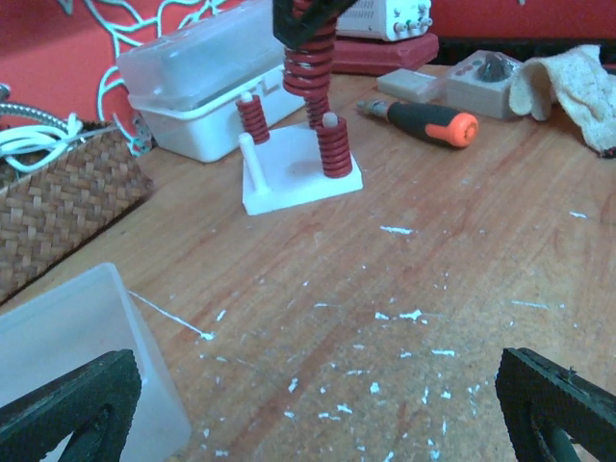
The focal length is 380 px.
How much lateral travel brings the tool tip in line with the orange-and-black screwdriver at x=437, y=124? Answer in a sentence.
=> Taken left-right from the claw, the orange-and-black screwdriver at x=437, y=124 is located 0.123 m to the right.
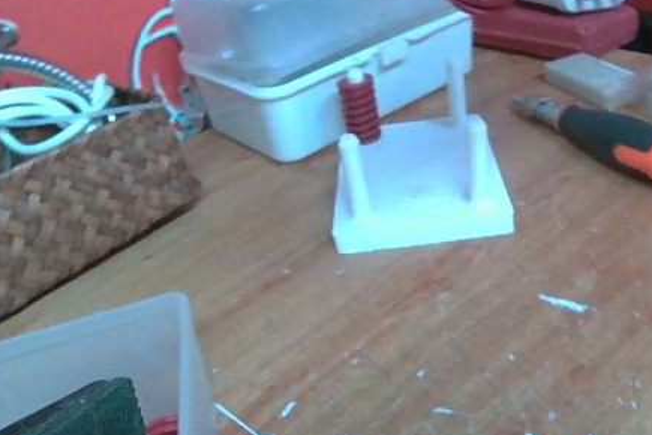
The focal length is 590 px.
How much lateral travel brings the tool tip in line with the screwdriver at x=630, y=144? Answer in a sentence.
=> Taken left-right from the claw, the screwdriver at x=630, y=144 is located 0.148 m to the right.
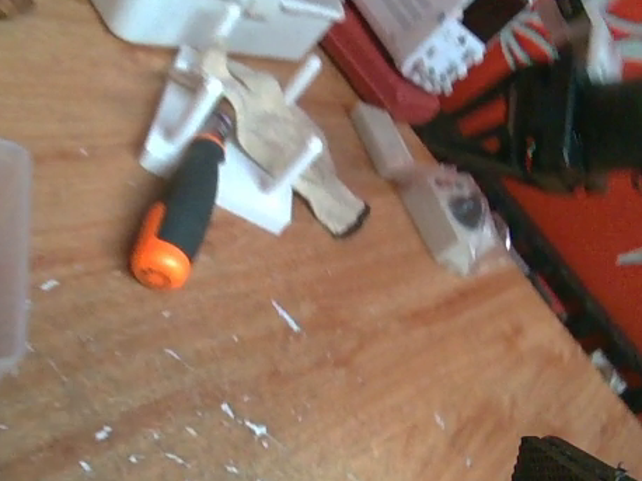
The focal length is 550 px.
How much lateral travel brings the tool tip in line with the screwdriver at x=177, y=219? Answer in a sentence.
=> Taken left-right from the claw, the screwdriver at x=177, y=219 is located 0.045 m to the left.
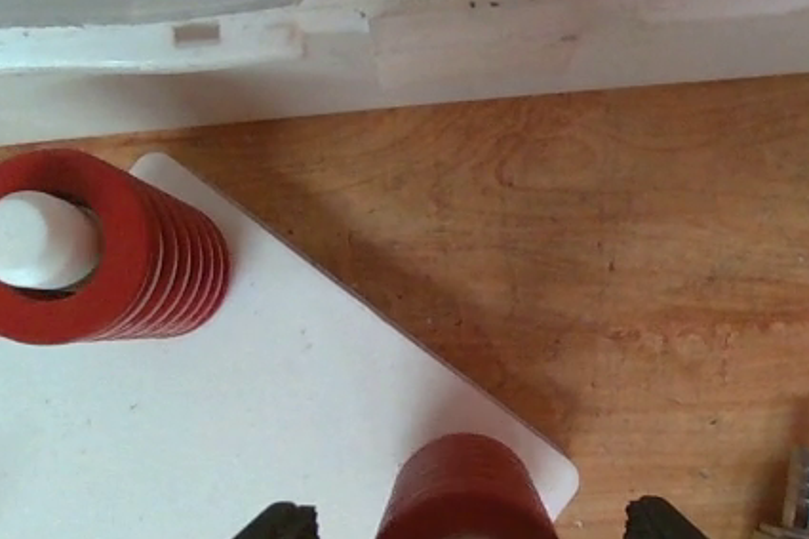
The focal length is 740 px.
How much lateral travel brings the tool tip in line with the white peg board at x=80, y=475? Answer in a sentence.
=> Taken left-right from the claw, the white peg board at x=80, y=475 is located 0.084 m to the left.
